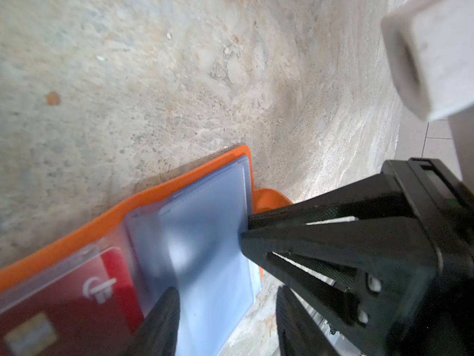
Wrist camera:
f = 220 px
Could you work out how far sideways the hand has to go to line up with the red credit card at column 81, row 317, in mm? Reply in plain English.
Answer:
The lateral shift required before the jaws line up with the red credit card at column 81, row 317 is 44 millimeters to the left.
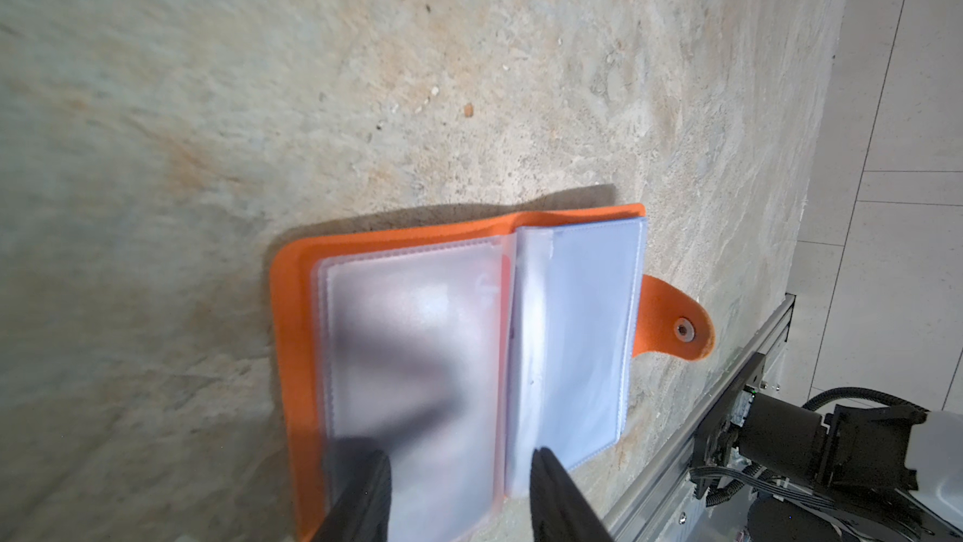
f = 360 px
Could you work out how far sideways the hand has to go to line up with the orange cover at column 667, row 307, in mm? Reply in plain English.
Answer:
The lateral shift required before the jaws line up with the orange cover at column 667, row 307 is 97 millimeters to the right.
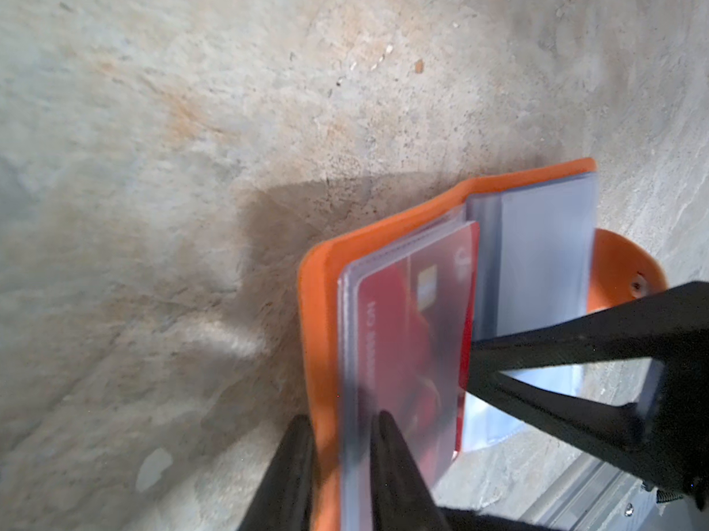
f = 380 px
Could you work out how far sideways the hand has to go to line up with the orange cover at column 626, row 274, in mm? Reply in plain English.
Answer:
The lateral shift required before the jaws line up with the orange cover at column 626, row 274 is 121 millimeters to the right.
